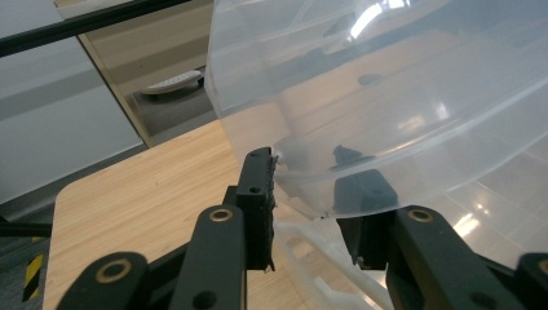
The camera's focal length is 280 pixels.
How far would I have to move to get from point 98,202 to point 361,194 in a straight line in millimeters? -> Around 423 millimetres
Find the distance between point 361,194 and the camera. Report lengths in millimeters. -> Around 78 millimetres
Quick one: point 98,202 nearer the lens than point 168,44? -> Yes
